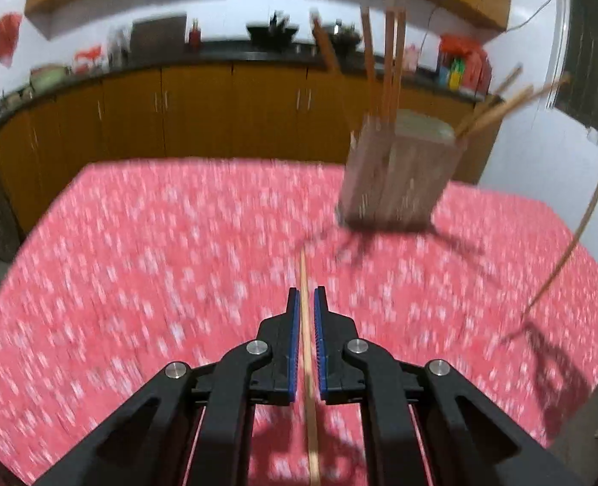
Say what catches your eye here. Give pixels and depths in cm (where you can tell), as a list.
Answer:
- wooden utensil holder [393, 178]: 27.9 cm
- long thin stick [585, 217]
- red flowered tablecloth [158, 272]: 24.3 cm
- pale wooden chopstick [310, 379]

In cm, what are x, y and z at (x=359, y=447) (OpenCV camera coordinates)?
(4.2, 15.2, 14.7)

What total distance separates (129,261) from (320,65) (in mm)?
1297

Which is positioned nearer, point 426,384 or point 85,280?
point 426,384

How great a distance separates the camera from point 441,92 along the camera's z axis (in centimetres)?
125.8

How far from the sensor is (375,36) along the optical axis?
4.684 ft

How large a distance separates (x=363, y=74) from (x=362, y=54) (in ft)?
1.923

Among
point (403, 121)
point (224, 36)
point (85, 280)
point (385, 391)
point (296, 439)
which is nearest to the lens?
point (385, 391)

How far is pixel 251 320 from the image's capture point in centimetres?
22.2

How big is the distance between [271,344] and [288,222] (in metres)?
0.253

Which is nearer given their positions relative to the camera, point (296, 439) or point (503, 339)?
point (296, 439)

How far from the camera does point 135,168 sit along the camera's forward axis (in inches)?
15.10

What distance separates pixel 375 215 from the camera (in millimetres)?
317

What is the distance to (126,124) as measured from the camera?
1.120 metres

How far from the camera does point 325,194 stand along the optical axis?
38.6cm

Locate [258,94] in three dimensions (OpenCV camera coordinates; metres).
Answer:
(-0.214, -0.750, 1.178)

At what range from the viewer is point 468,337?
22.3 cm

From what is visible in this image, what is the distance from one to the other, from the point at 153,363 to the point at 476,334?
1.025 feet
